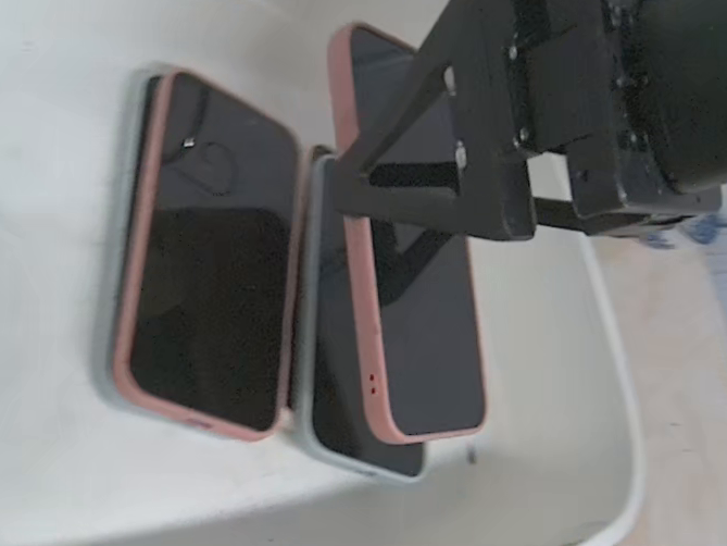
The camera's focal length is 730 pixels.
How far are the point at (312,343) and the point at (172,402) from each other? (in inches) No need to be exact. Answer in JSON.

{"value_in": 3}

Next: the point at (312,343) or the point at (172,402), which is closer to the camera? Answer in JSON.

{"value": "point at (172,402)"}

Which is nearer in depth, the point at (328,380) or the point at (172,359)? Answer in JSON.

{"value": "point at (172,359)"}

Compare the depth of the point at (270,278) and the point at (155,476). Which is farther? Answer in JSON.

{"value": "point at (270,278)"}

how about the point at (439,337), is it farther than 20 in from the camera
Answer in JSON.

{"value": false}

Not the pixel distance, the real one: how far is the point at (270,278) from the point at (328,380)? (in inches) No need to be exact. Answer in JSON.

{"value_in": 2}

